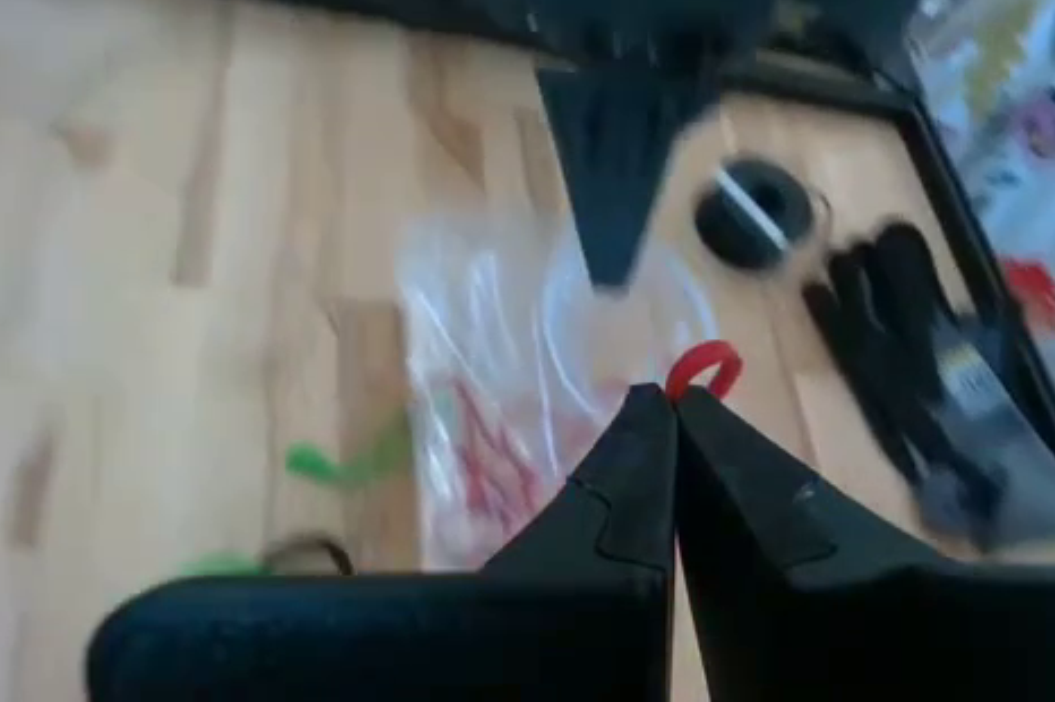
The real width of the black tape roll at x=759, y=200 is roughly 60 millimetres.
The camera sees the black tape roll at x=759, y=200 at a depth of 456 millimetres.
